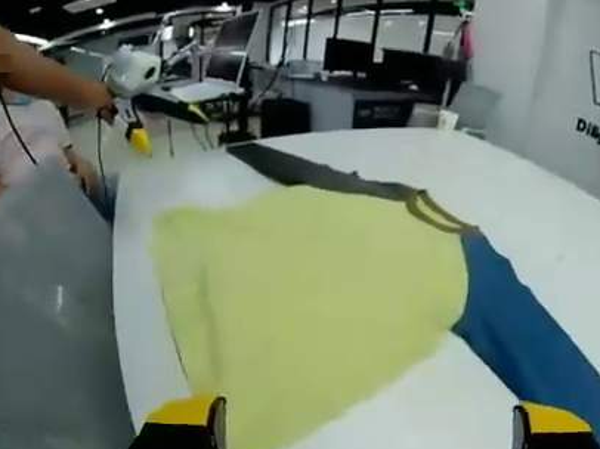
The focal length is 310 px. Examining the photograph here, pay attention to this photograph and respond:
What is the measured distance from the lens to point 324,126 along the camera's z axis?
101.84 inches

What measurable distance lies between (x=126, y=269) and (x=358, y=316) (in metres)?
0.287

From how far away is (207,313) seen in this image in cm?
29.0

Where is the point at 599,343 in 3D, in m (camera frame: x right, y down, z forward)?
(0.346, 0.132, 0.219)

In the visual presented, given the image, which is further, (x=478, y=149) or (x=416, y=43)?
(x=416, y=43)

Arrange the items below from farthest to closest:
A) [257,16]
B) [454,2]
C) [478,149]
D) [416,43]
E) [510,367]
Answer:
[416,43] → [454,2] → [478,149] → [257,16] → [510,367]

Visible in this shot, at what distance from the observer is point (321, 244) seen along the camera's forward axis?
1.278ft

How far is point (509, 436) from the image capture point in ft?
0.529

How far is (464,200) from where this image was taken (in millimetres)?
531

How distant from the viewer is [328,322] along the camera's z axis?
280 mm

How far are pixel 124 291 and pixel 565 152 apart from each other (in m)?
2.849

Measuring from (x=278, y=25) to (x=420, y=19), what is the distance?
3734mm

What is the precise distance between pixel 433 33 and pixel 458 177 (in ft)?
11.841

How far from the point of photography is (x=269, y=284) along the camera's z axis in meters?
0.326

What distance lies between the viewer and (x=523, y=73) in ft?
5.865

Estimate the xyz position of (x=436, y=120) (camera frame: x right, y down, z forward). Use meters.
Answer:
(1.067, -0.879, 2.272)

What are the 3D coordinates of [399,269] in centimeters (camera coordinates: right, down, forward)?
(11.5, 5.2, 34.7)

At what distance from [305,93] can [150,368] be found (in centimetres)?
281.1

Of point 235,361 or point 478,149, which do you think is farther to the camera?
point 478,149

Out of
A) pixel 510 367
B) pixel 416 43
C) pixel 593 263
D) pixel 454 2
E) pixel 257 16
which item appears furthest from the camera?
pixel 416 43

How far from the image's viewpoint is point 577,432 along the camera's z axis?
49mm

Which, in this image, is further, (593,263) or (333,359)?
(593,263)

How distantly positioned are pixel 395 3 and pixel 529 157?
2.968 metres
